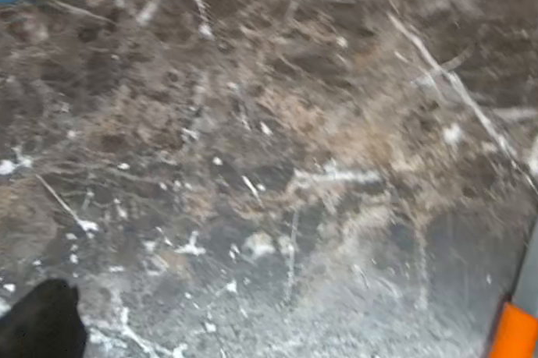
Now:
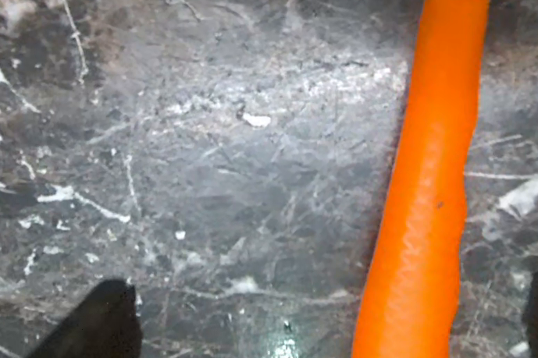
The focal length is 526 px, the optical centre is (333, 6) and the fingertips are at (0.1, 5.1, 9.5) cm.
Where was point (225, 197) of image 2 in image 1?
out of view
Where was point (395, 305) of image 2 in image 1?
out of view
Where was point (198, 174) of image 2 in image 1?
out of view
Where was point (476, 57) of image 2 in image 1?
[528, 357]
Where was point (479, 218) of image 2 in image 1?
out of view
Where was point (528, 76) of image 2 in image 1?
out of view
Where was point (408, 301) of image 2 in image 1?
out of view
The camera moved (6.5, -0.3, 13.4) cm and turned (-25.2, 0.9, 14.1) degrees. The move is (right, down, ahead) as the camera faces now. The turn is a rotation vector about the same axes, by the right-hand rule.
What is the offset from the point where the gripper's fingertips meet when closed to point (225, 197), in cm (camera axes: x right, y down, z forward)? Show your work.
Match in image 1: out of view, so can't triangulate
Estimated depth ≈ 16.5 cm
Right of the camera ≈ -3.4 cm
Down from the camera ≈ 5.6 cm
From the fingertips = (right, down, depth) − fingertips = (-3.4, 5.6, 16.5) − (0.1, 5.1, 9.5) = (-3.5, 0.5, 7.0) cm
Between the fingers? no
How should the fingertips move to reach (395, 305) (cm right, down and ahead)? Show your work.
Match in image 1: out of view, so can't triangulate
Estimated depth ≈ 14.8 cm
Right of the camera ≈ 1.8 cm
Down from the camera ≈ 7.9 cm
From the fingertips = (right, down, depth) − fingertips = (1.8, 7.9, 14.8) − (0.1, 5.1, 9.5) = (1.7, 2.8, 5.3) cm
Between the fingers? no
